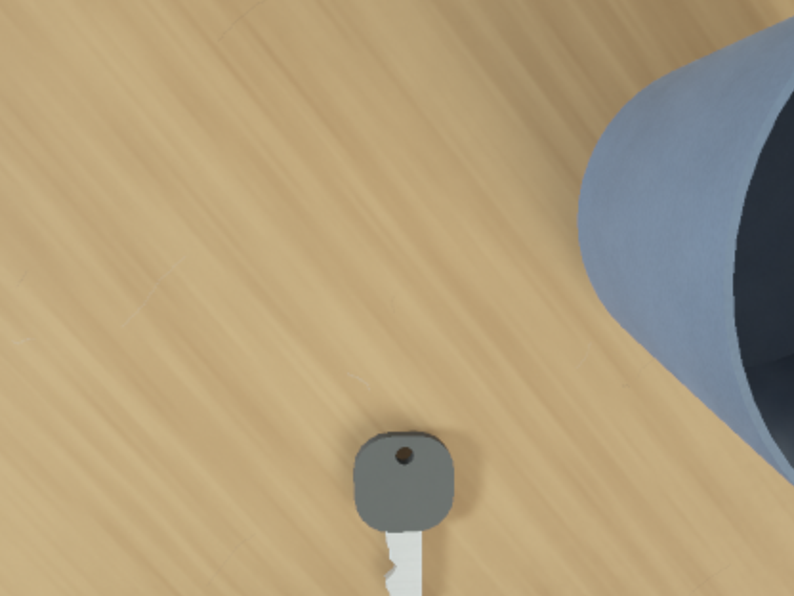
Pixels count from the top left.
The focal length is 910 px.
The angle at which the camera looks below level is 79 degrees.
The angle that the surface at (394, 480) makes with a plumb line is 90 degrees.
